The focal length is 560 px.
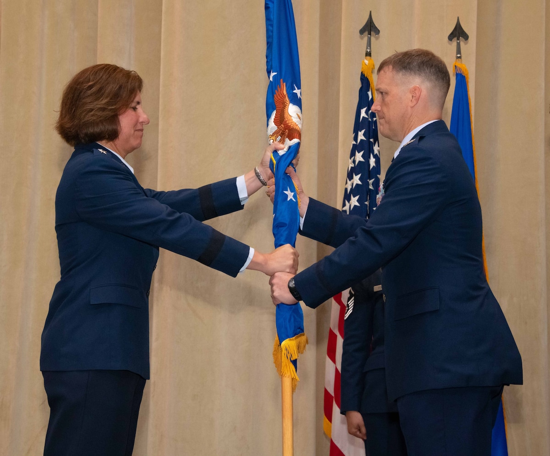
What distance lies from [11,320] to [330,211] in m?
2.25

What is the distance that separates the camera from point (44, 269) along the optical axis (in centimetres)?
360

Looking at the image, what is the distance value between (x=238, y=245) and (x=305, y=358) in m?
1.34

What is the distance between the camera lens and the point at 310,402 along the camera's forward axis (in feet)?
11.1

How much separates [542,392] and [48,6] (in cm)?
398

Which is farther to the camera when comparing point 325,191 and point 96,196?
point 325,191

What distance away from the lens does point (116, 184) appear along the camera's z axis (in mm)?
2121

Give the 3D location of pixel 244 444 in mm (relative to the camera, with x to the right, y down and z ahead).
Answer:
(-181, 1309, 3389)

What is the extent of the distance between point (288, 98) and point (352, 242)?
0.80 meters

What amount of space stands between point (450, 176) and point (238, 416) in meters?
2.13

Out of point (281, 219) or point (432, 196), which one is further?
point (281, 219)

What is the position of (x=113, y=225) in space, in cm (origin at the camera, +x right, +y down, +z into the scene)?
(-60, -1, 207)

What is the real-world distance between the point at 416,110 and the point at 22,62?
274 centimetres

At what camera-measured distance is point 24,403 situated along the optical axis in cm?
354

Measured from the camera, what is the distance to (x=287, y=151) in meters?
2.46

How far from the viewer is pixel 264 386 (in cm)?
342

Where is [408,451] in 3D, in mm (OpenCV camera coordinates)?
(445, 745, 1869)

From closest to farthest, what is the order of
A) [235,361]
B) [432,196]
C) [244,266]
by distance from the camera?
[432,196], [244,266], [235,361]

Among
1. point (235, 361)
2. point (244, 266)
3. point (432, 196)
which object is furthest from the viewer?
point (235, 361)

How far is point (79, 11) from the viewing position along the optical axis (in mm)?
3756

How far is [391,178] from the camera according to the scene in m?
2.06

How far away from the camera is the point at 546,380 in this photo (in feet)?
11.0

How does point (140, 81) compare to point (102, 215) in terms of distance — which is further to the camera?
point (140, 81)
